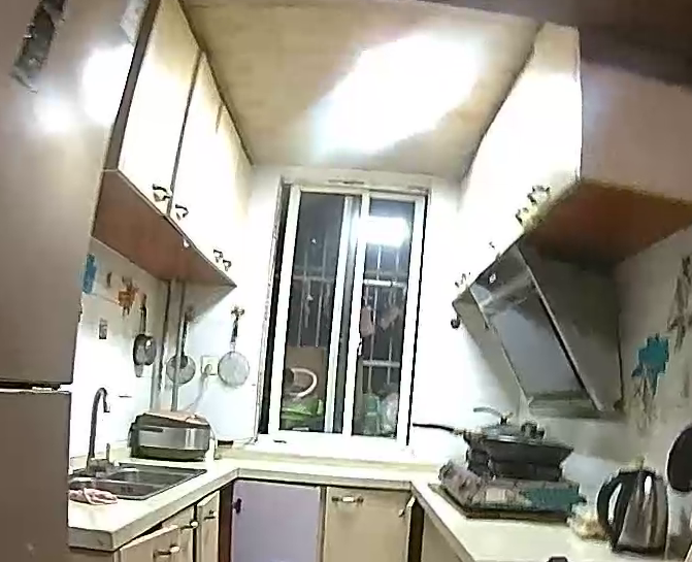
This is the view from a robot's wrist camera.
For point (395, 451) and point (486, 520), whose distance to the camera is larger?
point (395, 451)

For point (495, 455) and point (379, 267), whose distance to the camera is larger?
point (379, 267)

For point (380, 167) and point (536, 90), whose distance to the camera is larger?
point (380, 167)

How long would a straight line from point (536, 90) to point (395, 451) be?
Around 2.01 m, point to point.

